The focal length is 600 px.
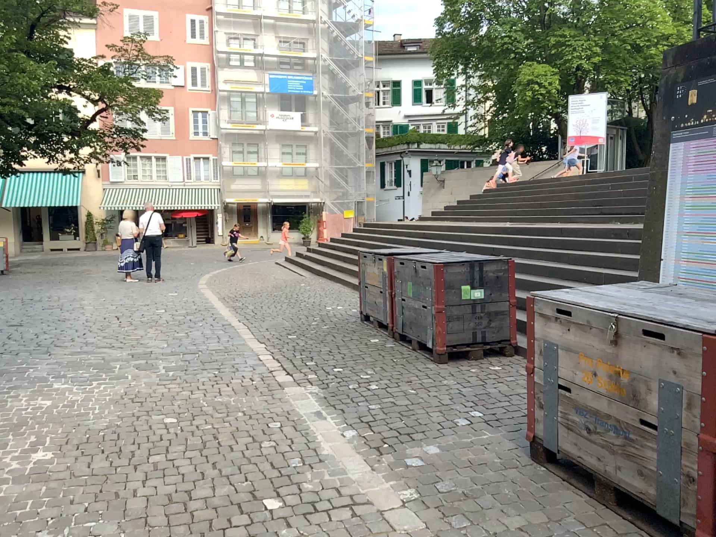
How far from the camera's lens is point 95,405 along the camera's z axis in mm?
4605

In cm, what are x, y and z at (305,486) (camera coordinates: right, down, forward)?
(-26, 118, 323)

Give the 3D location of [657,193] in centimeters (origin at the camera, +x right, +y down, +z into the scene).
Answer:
(192, -48, 375)

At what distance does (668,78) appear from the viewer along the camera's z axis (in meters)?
3.60

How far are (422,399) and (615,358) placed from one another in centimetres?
215

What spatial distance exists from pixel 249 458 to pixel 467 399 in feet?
5.90

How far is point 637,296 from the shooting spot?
9.74 feet

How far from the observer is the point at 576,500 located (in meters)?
2.98

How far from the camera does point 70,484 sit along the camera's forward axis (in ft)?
10.6

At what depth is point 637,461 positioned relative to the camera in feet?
8.51

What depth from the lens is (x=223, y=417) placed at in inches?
172

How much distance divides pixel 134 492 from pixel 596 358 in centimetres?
243

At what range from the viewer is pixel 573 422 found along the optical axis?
117 inches

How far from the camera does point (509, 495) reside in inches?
121

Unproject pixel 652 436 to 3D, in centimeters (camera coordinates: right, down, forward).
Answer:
(127, 71, 252)
